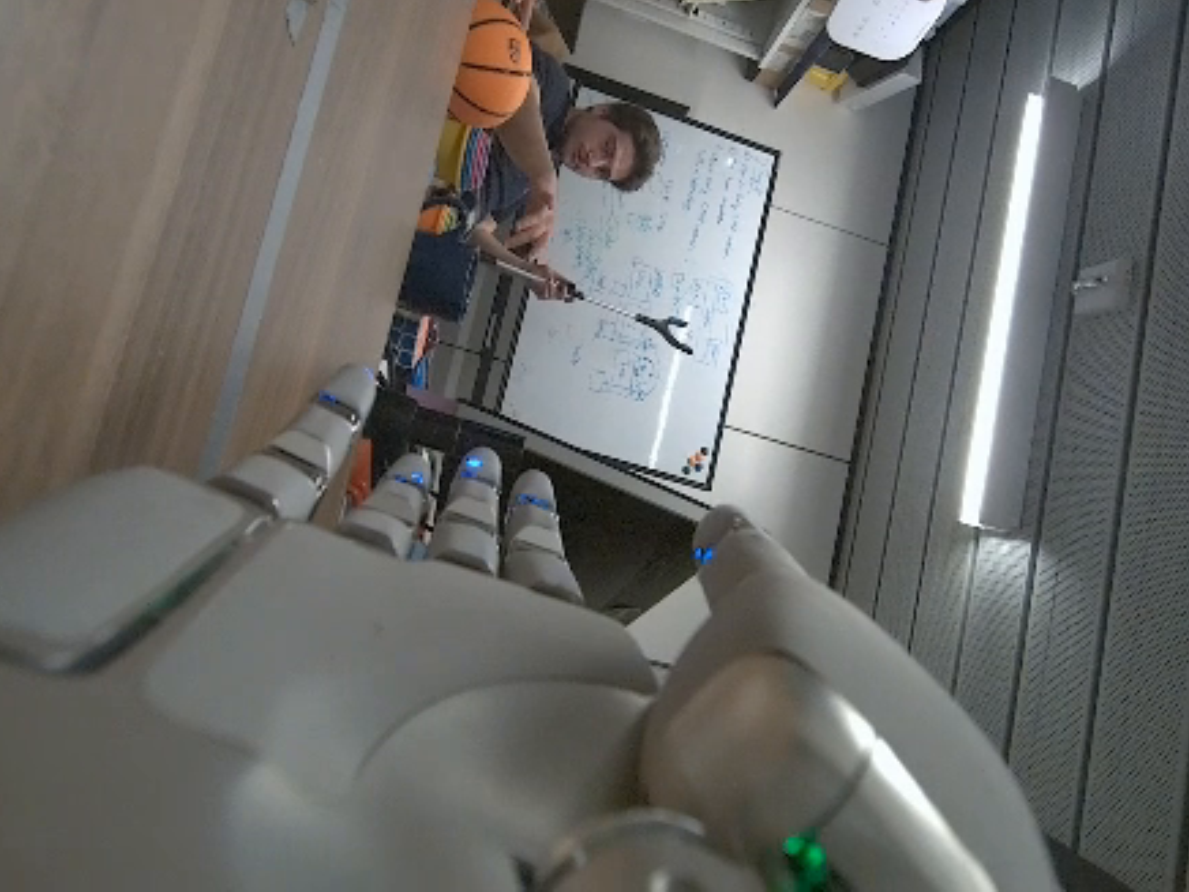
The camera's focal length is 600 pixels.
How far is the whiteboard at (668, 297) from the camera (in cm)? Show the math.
True span ≈ 64.8 cm
Opposite edges: (561, 271), (743, 316)
Span in the image = √((743 - 561)² + (316 - 271)²) = 187 px
Depth = focal length × true span / span in the image = 600 × 64.8 / 187 = 207.9 cm
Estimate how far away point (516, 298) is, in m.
1.965
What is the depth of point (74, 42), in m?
0.134
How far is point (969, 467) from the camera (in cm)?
168.0
